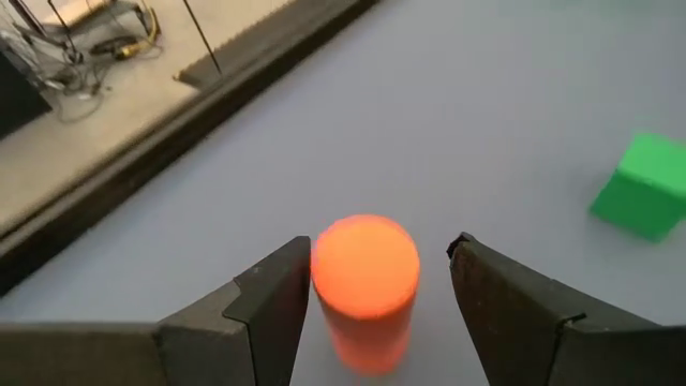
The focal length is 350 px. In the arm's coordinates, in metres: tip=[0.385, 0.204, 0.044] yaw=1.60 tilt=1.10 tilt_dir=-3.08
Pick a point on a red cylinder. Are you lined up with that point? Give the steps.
Red cylinder: pixel (366, 273)
Spot straight below the gripper: (377, 257)
Offset right in the image ~ -0.003 m
Offset up in the image ~ -0.011 m
Image right, in the arm's axes = (cos(yaw), sin(yaw)) = (cos(1.60), sin(1.60)) = (-0.029, 1.000)
Image up, in the arm's axes = (-sin(yaw), cos(yaw)) = (-1.000, -0.029)
Move = offset right * image right + offset up * image up = -0.003 * (-0.029, 1.000) + (-0.011) * (-1.000, -0.029) = (0.011, -0.003) m
New position = tip + move = (0.385, 0.204) + (0.011, -0.003) = (0.396, 0.201) m
Length of the move = sqrt(0.011**2 + (-0.003)**2) = 0.011 m
Lined up (within 0.02 m)? 0.011 < 0.02, so yes
